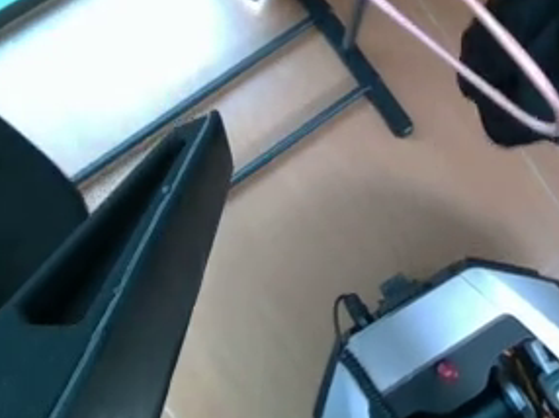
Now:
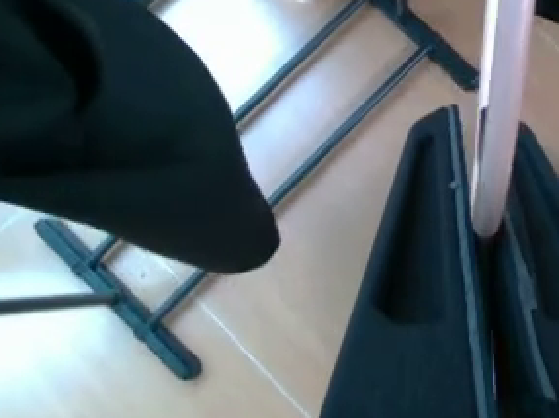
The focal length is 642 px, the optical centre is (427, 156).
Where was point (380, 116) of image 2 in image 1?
[306, 145]
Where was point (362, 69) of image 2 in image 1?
[296, 94]
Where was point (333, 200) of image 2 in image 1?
[244, 222]
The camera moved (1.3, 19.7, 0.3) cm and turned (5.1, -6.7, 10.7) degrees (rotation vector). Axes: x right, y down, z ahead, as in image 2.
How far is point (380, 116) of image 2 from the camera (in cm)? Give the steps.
Match in image 1: (306, 145)
Lens distortion: small
With the camera's turn undone = (306, 145) rotated by (-5.1, 6.7, -10.7) degrees = (387, 217)
Parallax in y = 217 - 116 = 101 px
Pixels from centre = 217 - 156 = 61 px
Depth = (focal length * move down - pixels from centre * move ahead) / parallax = (642 * 19.7 - 61 * 0.3) / 101 = (12647.4 - 18.3) / 101 = 12629.1 / 101 = 125.0 cm
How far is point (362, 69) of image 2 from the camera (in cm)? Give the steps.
Match in image 1: (296, 94)
Lens distortion: small
With the camera's turn undone = (296, 94) rotated by (-5.1, 6.7, -10.7) degrees = (369, 170)
Parallax in y = 170 - 69 = 101 px
Pixels from centre = 170 - 156 = 14 px
Depth = (focal length * move down - pixels from centre * move ahead) / parallax = (642 * 19.7 - 14 * 0.3) / 101 = (12647.4 - 4.2) / 101 = 12643.2 / 101 = 125.2 cm
